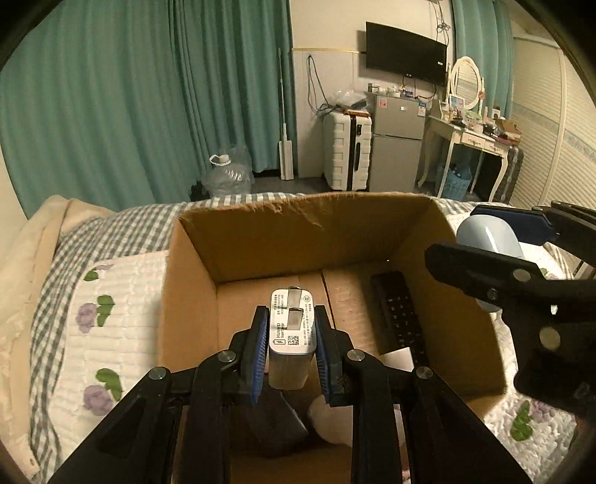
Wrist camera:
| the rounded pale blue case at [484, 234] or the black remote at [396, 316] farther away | black remote |
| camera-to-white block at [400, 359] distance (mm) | 157 |
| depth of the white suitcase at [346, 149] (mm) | 1404 |
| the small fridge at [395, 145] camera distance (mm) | 1377 |
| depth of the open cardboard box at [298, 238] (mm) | 200 |
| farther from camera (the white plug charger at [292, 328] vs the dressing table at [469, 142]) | dressing table |
